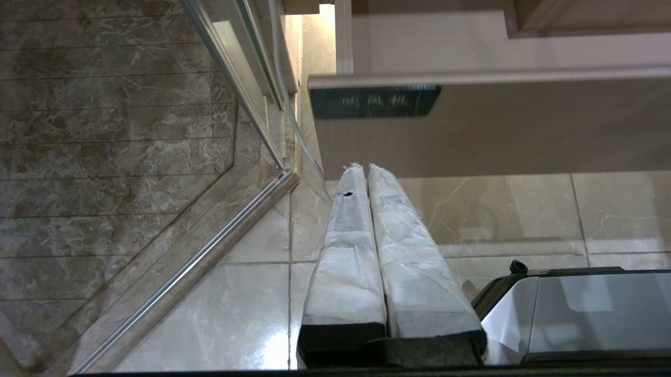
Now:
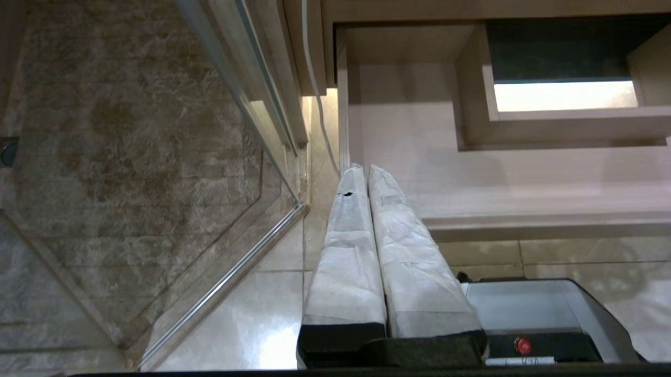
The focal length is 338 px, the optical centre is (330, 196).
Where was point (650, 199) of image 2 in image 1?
out of view
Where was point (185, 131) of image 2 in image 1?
[137, 81]
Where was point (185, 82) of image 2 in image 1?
[139, 21]
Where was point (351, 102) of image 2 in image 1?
[354, 12]
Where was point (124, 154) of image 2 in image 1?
[55, 111]
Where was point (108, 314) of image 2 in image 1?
[21, 323]
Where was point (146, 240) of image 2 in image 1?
[79, 222]
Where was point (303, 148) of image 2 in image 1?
[290, 101]
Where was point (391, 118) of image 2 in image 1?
[414, 33]
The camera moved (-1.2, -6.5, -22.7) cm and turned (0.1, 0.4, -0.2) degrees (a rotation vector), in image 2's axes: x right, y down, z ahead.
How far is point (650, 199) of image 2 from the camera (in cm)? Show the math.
In image 1: out of view, so can't triangulate
Estimated depth ≈ 63.6 cm
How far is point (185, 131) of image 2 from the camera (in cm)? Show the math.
In image 1: (137, 81)
Lens distortion: small
Without the rotation = (137, 81) rotated by (-0.1, -0.4, 0.2) degrees = (134, 81)
Disparity in x = 134 − 185 = -51 px
Pixels from centre = 134 − 330 = -196 px
Depth = (focal length × move right − pixels from centre × move ahead) / disparity = (338 × (-1.2) − (-196) × (-22.7)) / (-51) = (-405.6 − 4449.2) / (-51) = -4854.8 / (-51) = 95.2 cm
